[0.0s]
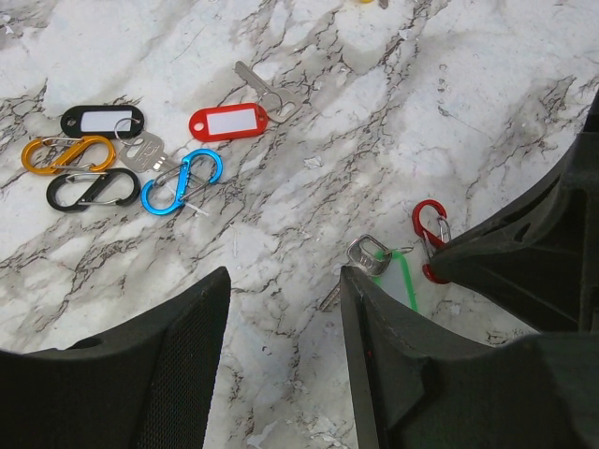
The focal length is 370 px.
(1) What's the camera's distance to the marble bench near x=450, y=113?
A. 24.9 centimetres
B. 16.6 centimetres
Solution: A.
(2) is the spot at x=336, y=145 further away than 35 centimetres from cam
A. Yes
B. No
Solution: B.
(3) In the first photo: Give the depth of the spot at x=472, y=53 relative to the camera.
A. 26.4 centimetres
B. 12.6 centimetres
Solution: A.
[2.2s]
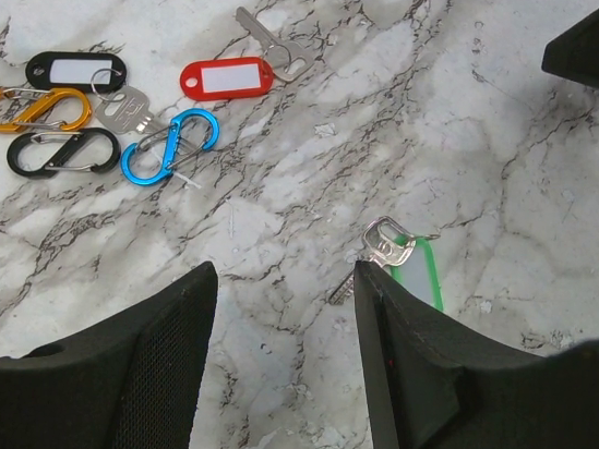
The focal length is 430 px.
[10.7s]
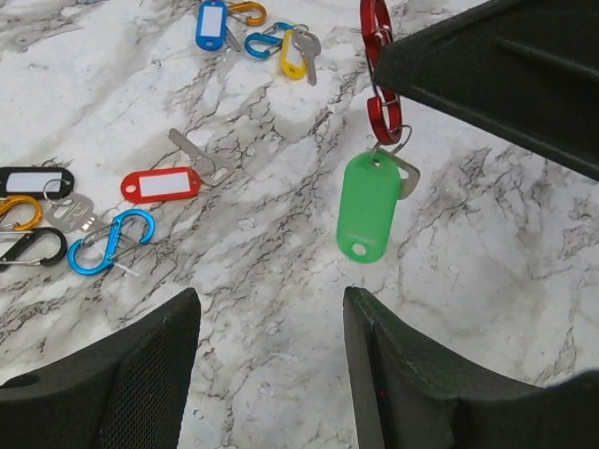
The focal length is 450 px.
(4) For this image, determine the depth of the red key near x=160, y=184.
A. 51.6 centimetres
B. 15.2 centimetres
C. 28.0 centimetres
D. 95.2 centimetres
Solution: C.
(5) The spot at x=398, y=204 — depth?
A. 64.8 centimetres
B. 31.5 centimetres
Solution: B.
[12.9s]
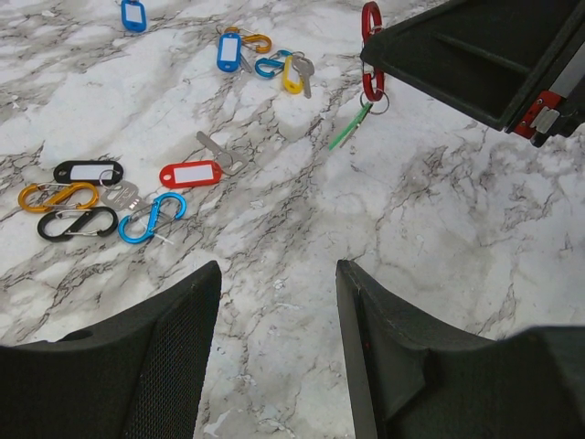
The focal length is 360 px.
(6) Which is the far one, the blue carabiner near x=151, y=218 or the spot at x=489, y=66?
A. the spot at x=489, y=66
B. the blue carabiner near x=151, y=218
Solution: B.
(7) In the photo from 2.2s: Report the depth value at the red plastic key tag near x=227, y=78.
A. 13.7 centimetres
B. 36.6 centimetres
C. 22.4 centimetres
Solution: C.
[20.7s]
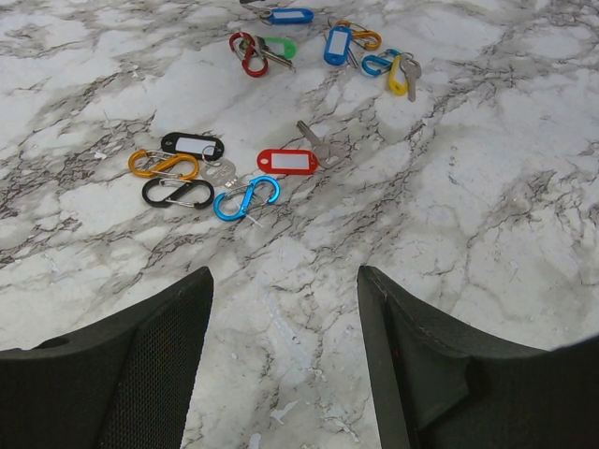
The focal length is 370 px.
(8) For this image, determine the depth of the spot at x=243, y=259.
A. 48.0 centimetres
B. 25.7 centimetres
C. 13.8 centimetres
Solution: B.
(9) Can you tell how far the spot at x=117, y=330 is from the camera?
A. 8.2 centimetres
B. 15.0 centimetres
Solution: A.
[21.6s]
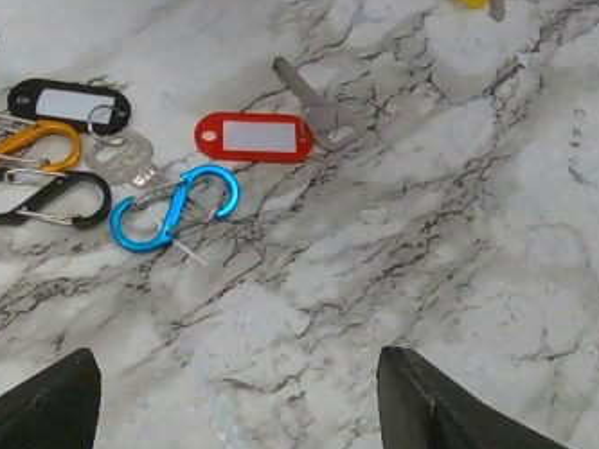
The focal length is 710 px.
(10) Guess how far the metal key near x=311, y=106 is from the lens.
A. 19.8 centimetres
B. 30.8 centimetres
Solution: B.
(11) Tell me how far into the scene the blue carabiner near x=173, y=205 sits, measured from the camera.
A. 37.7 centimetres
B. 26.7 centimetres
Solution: B.
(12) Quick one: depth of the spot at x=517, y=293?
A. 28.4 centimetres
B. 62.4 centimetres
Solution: A.
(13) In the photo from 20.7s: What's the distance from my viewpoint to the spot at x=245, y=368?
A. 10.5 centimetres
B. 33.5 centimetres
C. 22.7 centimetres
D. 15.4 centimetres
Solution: C.
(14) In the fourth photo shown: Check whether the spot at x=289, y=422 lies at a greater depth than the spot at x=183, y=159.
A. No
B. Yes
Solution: A.
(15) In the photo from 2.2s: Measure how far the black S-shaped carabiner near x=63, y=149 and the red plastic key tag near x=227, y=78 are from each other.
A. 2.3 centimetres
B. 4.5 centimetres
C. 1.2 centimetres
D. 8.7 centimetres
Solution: D.
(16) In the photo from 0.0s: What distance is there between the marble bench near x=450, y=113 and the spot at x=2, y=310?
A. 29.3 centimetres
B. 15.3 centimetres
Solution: A.
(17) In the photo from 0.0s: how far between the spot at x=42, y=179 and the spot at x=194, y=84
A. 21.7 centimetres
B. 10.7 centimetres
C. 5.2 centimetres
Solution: B.
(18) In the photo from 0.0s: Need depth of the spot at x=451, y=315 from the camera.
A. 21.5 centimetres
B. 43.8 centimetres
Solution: A.
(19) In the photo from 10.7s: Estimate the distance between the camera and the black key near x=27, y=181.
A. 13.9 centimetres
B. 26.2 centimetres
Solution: B.
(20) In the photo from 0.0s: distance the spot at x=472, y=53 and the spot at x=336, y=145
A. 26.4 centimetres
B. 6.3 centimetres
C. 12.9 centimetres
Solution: C.
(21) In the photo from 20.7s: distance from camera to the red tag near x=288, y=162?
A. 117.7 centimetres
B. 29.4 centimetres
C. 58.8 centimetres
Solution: B.
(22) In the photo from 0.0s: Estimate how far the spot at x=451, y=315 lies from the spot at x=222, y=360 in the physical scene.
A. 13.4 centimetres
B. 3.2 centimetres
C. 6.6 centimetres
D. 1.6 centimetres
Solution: A.
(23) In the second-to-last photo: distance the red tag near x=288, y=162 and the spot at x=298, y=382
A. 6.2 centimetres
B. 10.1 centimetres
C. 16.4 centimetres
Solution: C.
